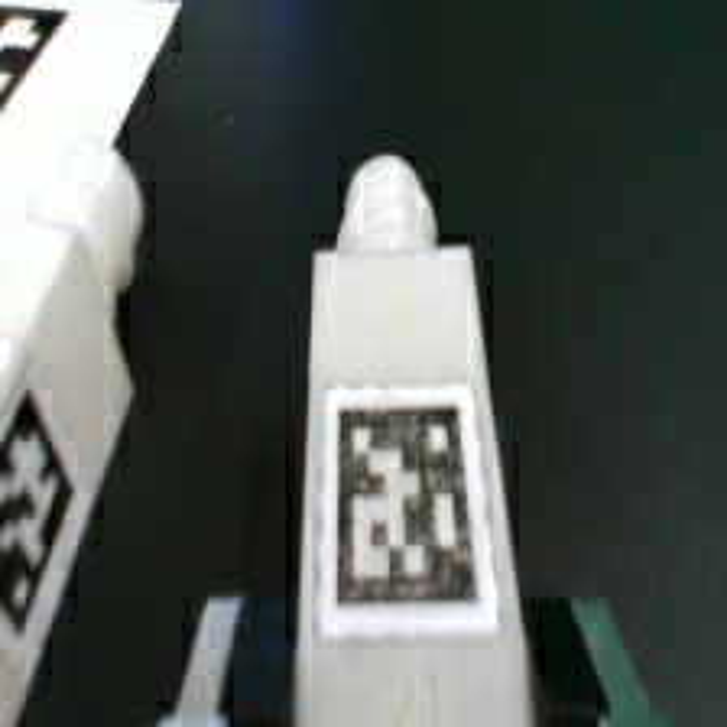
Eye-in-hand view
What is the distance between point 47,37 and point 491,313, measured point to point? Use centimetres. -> 17.7
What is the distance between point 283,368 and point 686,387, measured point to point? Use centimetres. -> 9.8
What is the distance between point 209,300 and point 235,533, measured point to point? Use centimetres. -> 4.4
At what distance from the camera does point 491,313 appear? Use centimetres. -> 13.6
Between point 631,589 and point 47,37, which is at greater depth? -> point 47,37
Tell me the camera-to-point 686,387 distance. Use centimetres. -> 12.4
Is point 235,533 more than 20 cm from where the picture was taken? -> No
